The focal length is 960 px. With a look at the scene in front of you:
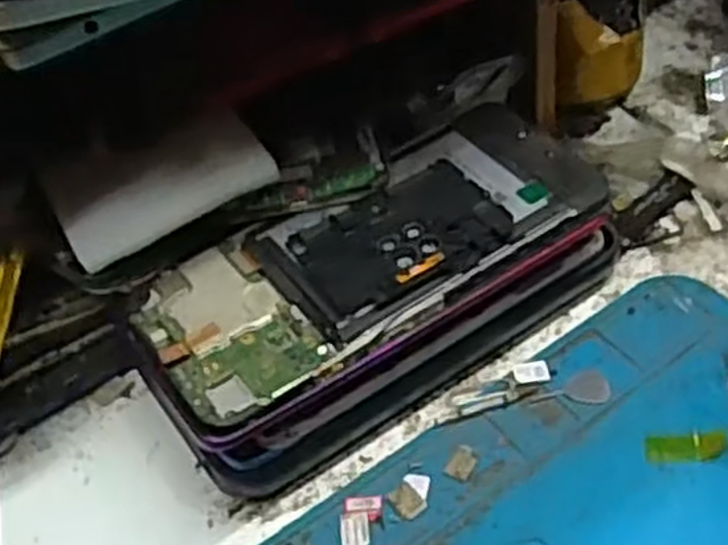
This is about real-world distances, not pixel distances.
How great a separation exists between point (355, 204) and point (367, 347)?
58mm

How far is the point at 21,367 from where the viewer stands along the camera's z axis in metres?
0.342

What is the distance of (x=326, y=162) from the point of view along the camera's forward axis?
346mm

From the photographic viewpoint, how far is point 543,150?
347mm

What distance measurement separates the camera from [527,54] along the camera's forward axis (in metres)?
0.394

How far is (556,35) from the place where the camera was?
39.7cm

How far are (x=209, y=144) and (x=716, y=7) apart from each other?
0.968 feet

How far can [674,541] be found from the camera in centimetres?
29.1

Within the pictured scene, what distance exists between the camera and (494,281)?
0.312 m

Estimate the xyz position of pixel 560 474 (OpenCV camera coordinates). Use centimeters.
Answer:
(6.5, 6.7, 31.2)

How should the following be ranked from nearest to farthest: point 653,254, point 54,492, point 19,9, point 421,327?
point 19,9, point 421,327, point 54,492, point 653,254

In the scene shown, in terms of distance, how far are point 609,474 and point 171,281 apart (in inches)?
6.26

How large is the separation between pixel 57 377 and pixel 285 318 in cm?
9.7

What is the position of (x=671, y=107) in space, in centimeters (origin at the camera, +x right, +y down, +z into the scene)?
(14.3, -7.7, 43.7)

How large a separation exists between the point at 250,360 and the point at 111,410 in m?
0.086

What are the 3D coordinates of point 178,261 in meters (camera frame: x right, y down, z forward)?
(-0.063, -0.004, 0.331)

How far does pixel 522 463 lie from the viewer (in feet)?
1.038

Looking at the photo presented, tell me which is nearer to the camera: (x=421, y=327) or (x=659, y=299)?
(x=421, y=327)

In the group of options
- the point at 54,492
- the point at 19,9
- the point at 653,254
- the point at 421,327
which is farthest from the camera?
the point at 653,254

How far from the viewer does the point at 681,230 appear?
383 millimetres

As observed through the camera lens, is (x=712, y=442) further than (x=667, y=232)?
No

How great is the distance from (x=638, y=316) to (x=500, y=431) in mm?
73

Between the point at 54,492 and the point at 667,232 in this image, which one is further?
the point at 667,232
